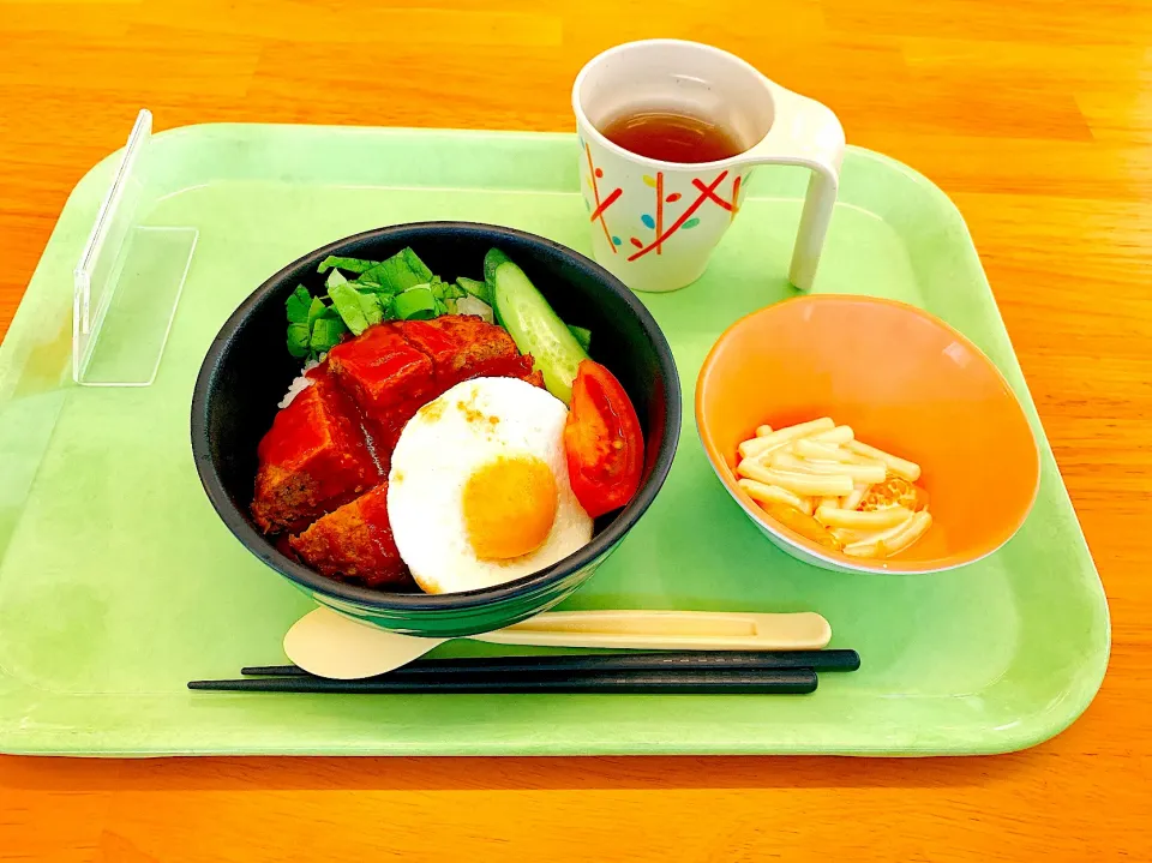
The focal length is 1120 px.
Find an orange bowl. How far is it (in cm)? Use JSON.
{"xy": [883, 412], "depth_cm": 44.9}
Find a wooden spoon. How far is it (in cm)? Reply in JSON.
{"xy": [601, 630], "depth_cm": 39.1}
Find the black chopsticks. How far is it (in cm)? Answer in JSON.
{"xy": [573, 673], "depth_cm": 37.8}
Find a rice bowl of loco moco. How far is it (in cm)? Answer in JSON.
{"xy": [437, 425], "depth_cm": 38.0}
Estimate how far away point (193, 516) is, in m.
0.420
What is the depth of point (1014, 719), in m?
0.382
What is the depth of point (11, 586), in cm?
40.1
